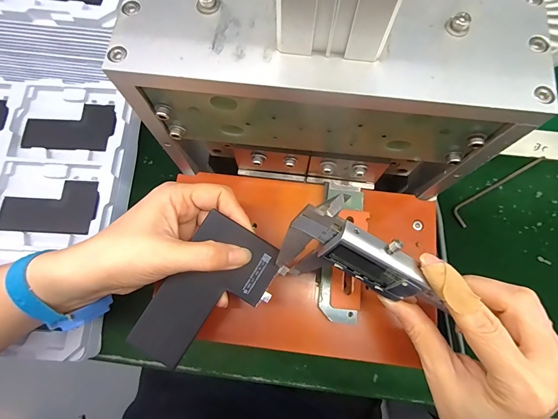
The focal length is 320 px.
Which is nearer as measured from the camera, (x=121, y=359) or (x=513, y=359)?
(x=513, y=359)

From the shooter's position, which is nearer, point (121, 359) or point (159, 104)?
point (159, 104)

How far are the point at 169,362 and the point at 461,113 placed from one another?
0.233 meters

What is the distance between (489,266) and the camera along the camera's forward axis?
14.90 inches

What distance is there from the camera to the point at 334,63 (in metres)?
0.165

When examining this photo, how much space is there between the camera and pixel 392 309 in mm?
203

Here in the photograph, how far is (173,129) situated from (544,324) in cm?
24.2

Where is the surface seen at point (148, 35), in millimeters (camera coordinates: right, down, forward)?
(-68, -90, 168)

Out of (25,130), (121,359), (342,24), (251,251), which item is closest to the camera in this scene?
(342,24)

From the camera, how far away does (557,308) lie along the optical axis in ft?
1.202

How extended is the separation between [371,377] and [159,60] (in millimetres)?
352

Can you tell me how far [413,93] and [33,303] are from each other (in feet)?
0.915

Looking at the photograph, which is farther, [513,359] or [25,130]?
[25,130]

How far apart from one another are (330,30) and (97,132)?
0.333m

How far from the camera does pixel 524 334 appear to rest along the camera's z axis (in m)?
0.168

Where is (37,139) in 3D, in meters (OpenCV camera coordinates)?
(-0.287, -0.083, 0.384)

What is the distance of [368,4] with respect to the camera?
13.3 cm

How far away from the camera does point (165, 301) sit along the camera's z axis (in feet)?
0.726

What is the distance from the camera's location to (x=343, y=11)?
0.455 ft

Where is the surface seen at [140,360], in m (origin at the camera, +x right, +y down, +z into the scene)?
(-0.152, 0.165, 0.353)

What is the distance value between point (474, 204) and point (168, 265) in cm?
36.7

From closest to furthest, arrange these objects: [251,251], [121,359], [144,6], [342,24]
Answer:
[342,24] < [144,6] < [251,251] < [121,359]

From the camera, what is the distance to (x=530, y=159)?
1.350 feet
